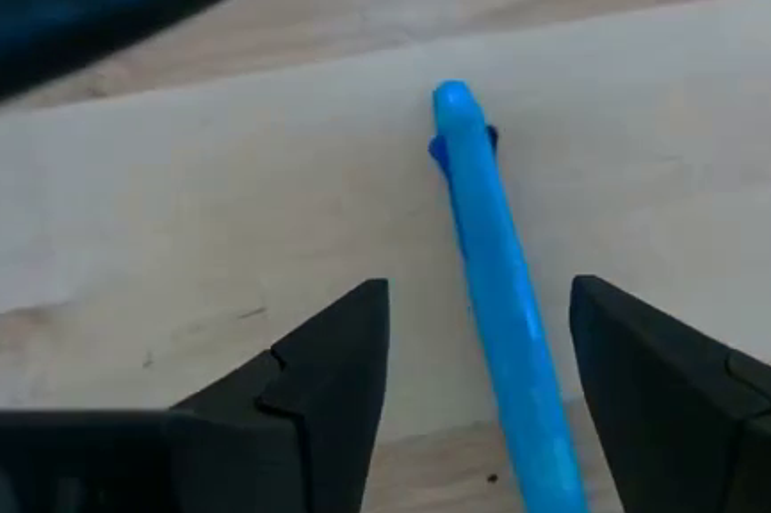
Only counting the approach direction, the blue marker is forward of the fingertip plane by 0.013 m.
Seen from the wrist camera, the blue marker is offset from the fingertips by 0.003 m right.
